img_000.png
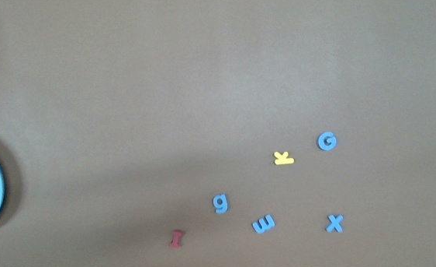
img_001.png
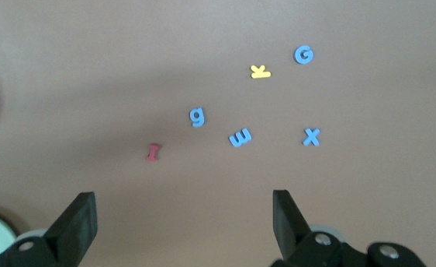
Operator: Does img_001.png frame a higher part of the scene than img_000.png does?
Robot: no
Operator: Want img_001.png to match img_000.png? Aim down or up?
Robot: up
